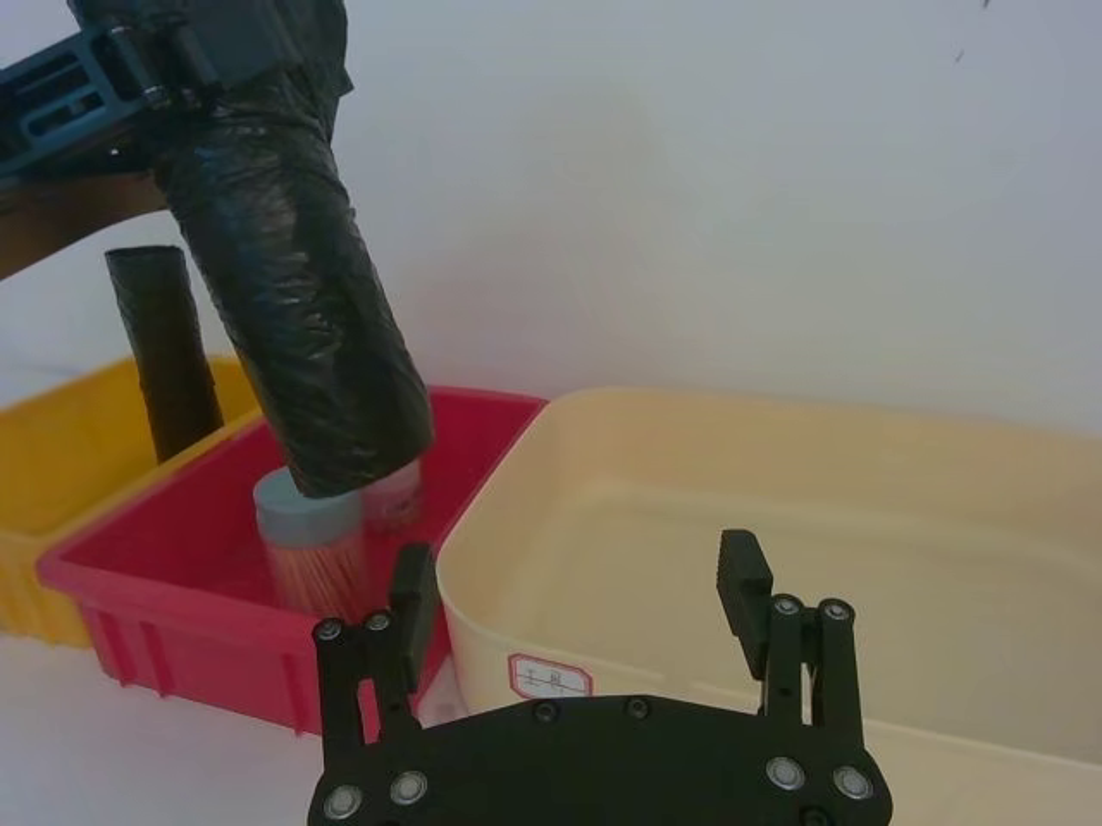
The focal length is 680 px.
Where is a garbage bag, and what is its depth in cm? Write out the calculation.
Pixel: (247, 172)
Edges: (245, 84), (333, 495)
Apparent size = sqrt((333 - 245)^2 + (495 - 84)^2) = 420 px
Actual size ≈ 9.5 cm
Distance from the camera = focal length * actual size / apparent size = 680 * 9.5 / 420 = 15.4 cm
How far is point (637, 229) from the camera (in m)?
0.45
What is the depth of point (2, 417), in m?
0.43
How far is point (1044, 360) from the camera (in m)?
0.40
